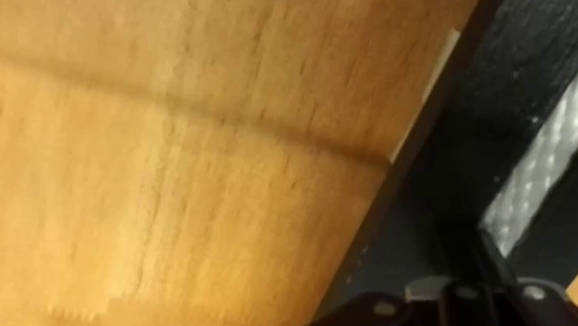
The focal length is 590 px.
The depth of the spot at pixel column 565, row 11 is 13.0 centimeters.
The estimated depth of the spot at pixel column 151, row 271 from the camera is 24.3 centimeters.
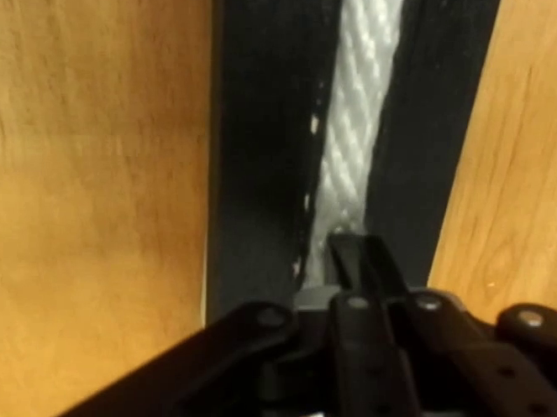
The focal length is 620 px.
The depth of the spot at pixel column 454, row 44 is 15.0 centimeters.
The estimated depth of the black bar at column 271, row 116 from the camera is 14.9 centimeters.
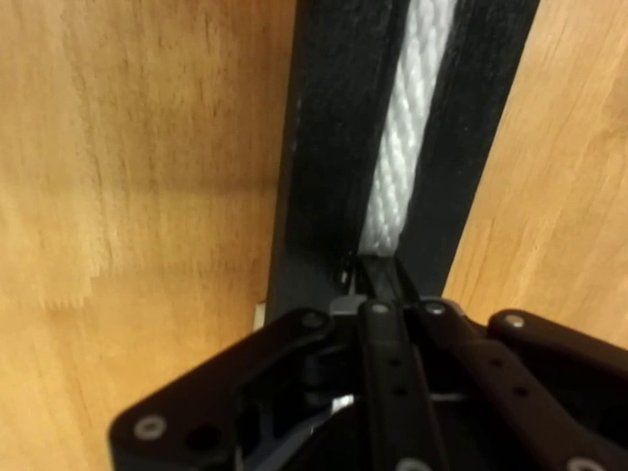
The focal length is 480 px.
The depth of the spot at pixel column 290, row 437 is 11.3 centimeters.
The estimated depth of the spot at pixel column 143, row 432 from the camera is 8.2 centimeters.
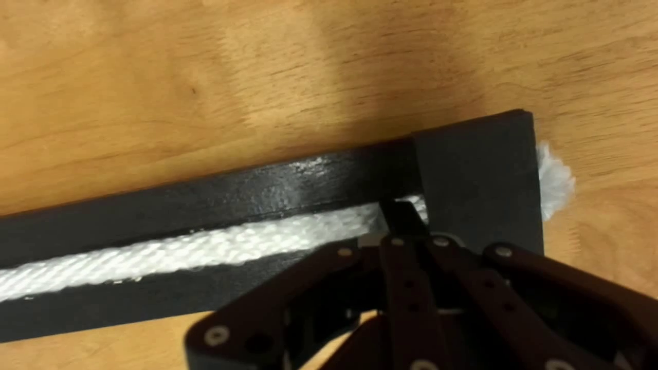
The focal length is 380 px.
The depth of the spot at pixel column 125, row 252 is 20.1 centimeters.
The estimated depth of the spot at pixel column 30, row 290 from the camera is 21.3 centimeters.
